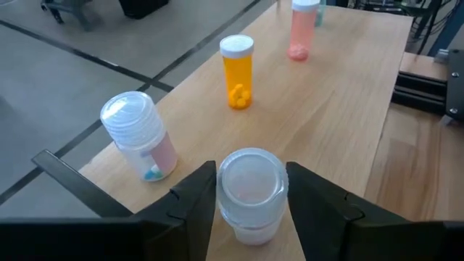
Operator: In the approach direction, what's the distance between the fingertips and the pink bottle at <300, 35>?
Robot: 173 mm
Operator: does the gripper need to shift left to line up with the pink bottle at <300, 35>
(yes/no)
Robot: No
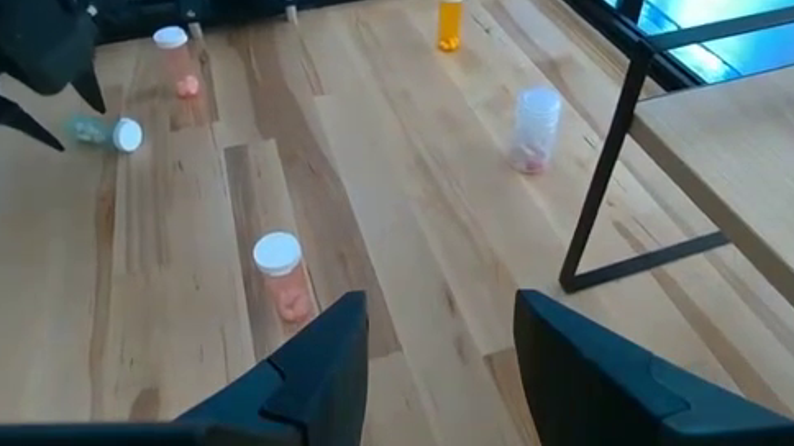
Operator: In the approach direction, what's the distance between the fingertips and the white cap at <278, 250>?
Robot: 178 mm
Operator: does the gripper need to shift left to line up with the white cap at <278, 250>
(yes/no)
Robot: Yes
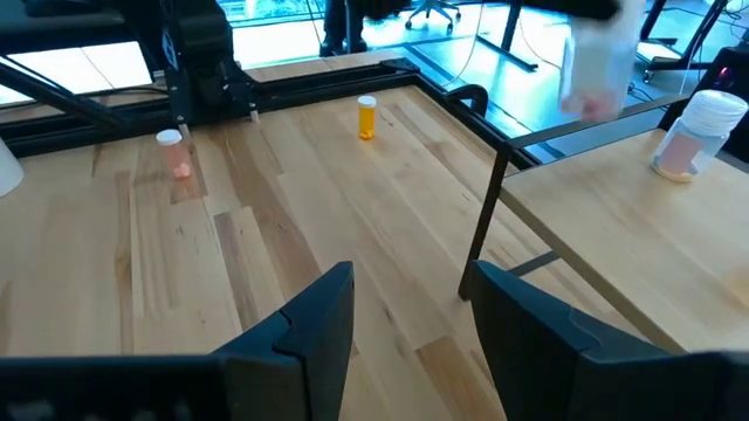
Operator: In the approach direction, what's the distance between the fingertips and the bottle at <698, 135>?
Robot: 175 mm
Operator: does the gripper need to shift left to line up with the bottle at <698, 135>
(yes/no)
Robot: No
